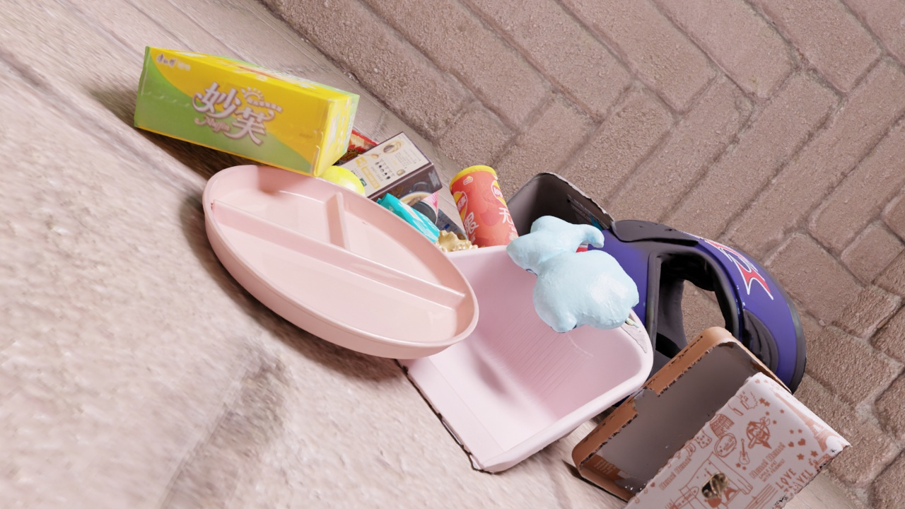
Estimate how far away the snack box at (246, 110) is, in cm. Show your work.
Endpoints: (139, 80), (348, 141)
Real size ≈ 21.0 cm
Size in pixels = √((348 − 139)² + (141 − 80)²) = 218 px
Focal length ≈ 650 px
Distance from the camera = focal length × real size / size in pixels = 650 × 21.0 / 218 = 62.6 cm
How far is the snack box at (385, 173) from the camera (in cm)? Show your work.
Endpoints: (365, 195), (430, 160)
Real size ≈ 9.7 cm
Size in pixels = √((430 − 365)² + (195 − 160)²) = 74 px
Distance from the camera = focal length × real size / size in pixels = 650 × 9.7 / 74 = 85.2 cm
